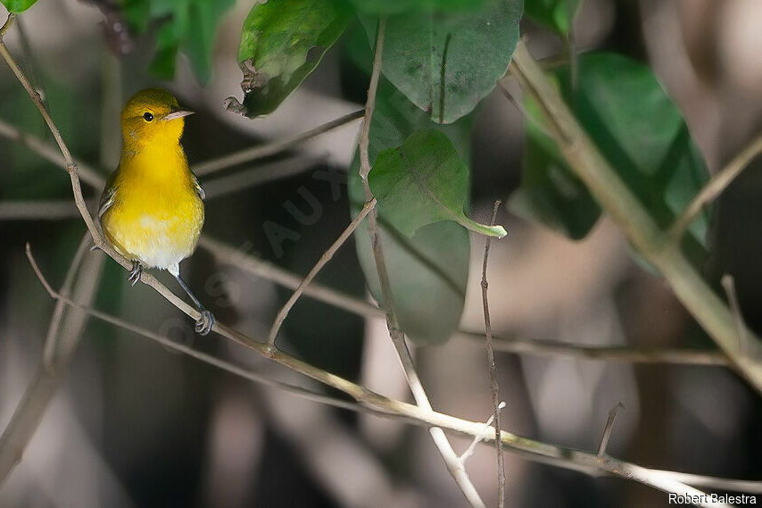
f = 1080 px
Taking the leaf with holes @ (288,37) as the reference, the surface at (296,180) is farther away by 183 mm.
Taking the dark green leaf @ (429,246) as the reference, the surface at (37,182) is farther away by 133 mm.
Taking the thin bare branch @ (334,378) as the reference, the surface at (56,417) is farther away by 184 mm.
From the camera, the surface at (329,195) is more distant than the diagonal twig @ (387,292) by 158 mm.
Measured in 3D, the distance from the surface at (56,417) to the dark green leaf @ (429,246) is 276 mm.
The distance from the thin bare branch @ (334,378) to the diagonal twig @ (387,292) is 47 mm.
